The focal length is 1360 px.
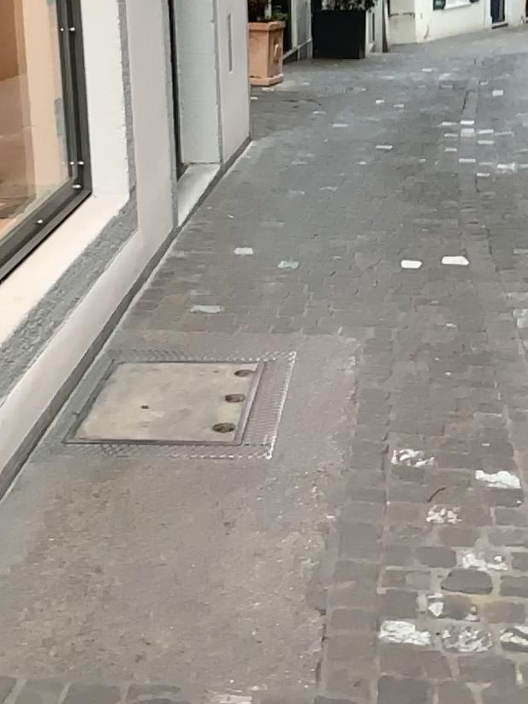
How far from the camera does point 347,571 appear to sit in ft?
10.00

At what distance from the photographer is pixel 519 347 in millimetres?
4435

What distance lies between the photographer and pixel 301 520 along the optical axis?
3.29m

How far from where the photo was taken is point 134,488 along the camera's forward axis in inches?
136

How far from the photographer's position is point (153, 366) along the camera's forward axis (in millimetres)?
4289

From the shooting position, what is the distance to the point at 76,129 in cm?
486

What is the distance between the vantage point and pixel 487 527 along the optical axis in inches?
127

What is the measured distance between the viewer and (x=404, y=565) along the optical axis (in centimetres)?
307

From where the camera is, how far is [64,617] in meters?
2.85
